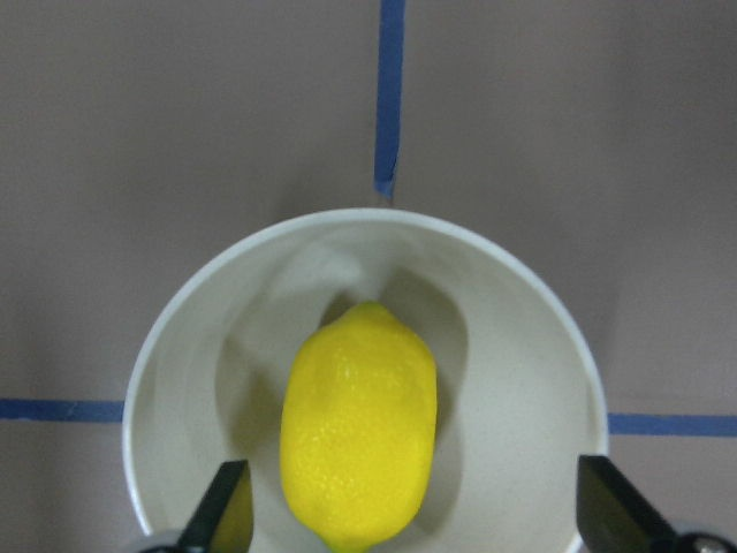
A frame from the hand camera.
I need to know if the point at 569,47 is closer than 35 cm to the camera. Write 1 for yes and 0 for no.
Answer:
1
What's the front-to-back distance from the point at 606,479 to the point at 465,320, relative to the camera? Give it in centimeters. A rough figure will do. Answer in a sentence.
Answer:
The offset in depth of the point at 465,320 relative to the point at 606,479 is 9 cm.
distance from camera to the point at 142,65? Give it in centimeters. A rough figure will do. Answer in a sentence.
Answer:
Relative to the camera, the point at 142,65 sits at a depth of 22 cm.
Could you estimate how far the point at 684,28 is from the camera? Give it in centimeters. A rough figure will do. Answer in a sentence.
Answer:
The estimated depth of the point at 684,28 from the camera is 21 cm.
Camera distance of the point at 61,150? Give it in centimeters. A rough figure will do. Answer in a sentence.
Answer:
From where the picture was taken, the point at 61,150 is about 22 cm away.
